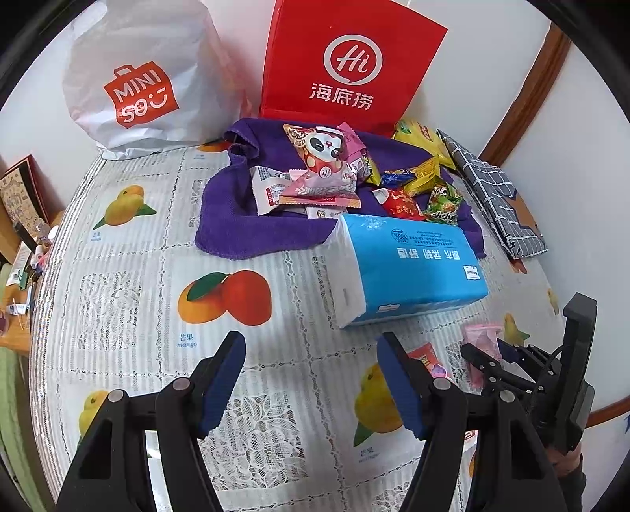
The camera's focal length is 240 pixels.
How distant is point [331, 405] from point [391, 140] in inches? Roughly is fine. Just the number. 16
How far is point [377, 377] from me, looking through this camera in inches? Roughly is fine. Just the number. 8
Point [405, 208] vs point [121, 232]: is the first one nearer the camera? No
